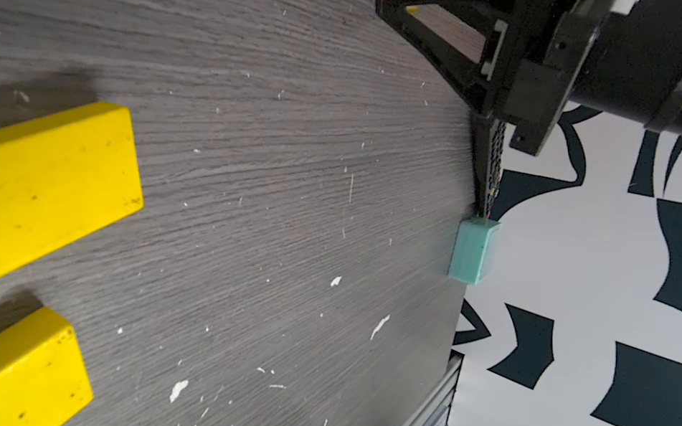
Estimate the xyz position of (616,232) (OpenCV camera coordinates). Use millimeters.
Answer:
(310, 25, 654)

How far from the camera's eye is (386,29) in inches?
11.55

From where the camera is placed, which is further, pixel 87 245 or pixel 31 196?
pixel 87 245

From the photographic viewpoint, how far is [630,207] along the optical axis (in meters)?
0.646

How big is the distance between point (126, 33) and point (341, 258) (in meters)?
0.202

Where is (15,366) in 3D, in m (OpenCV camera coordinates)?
(-0.086, 0.038, 0.111)

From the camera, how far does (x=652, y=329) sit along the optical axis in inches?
25.49

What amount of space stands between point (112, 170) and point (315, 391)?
9.55 inches

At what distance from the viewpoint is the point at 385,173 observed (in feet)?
1.129

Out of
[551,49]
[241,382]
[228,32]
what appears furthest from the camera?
[241,382]

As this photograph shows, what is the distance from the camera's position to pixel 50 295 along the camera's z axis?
0.132 m

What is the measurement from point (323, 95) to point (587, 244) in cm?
52.3

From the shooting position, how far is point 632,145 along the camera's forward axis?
64.0 centimetres

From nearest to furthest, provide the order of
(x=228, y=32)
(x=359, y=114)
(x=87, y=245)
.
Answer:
(x=87, y=245)
(x=228, y=32)
(x=359, y=114)

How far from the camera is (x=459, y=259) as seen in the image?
56.1 centimetres

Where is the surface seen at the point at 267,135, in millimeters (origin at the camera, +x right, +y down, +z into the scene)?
(-34, -32, 214)

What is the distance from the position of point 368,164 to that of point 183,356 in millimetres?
169

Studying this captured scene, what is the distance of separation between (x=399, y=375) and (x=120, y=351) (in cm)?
37.4

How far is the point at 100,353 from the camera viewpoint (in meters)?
0.153

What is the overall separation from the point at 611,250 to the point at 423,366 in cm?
26.3

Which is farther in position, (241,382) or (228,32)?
(241,382)

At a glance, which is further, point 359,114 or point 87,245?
point 359,114

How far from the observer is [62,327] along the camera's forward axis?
0.405ft
